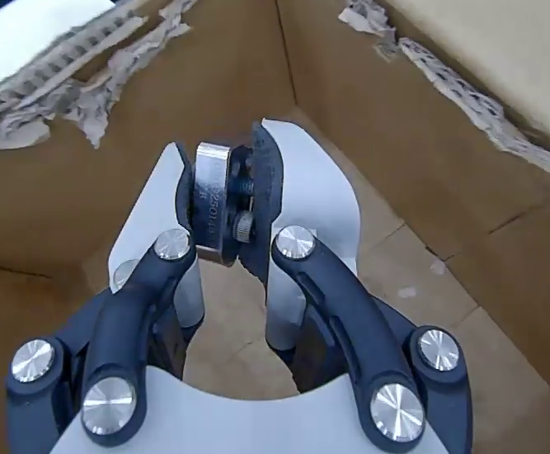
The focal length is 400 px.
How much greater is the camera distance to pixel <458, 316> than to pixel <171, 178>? 14.1 centimeters
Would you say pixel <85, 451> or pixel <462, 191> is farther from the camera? Pixel <462, 191>
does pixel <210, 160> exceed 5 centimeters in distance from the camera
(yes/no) Yes
